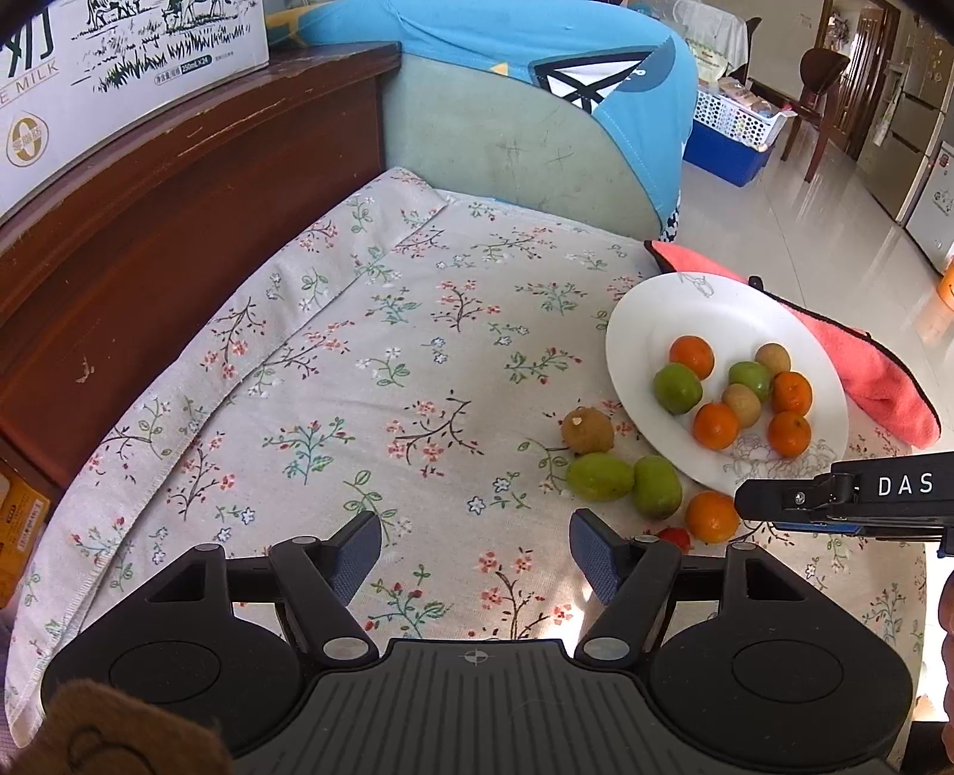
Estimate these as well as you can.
(1) How far should the jaws open to grab the green fruit at pixel (597, 477)?
Solution: About 2.6 cm
(2) How long would a straight line from the white plate at pixel (737, 318) to the green fruit at pixel (597, 477) be?
Solution: About 21.4 cm
(3) Of the green fruit at pixel (597, 477) and the flowered cloth at pixel (399, 364), which sits deeper in the scene?
Solution: The flowered cloth
